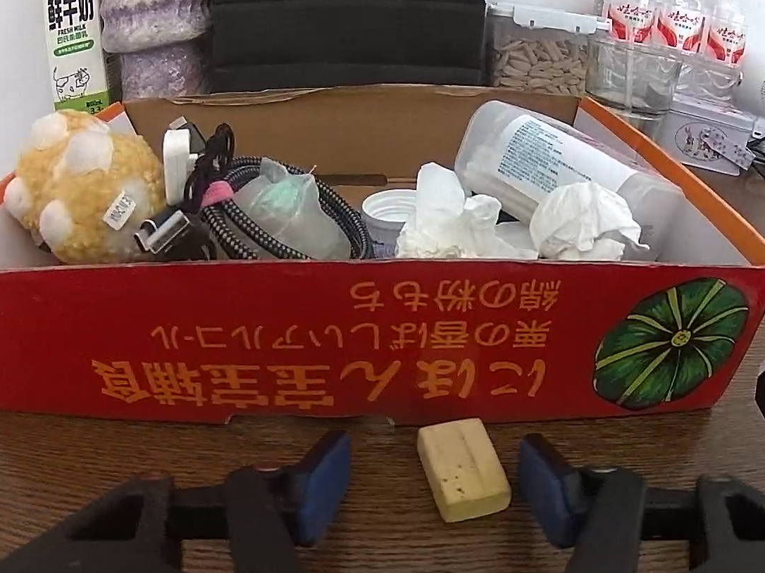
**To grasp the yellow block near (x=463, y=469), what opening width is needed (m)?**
0.023

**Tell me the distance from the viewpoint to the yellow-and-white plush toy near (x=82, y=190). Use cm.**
15.2

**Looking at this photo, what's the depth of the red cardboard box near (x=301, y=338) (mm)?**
149

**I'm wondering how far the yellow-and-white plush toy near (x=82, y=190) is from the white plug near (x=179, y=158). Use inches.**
1.5

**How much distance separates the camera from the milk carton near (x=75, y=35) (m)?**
0.407

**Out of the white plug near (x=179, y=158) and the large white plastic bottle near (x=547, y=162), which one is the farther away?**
large white plastic bottle

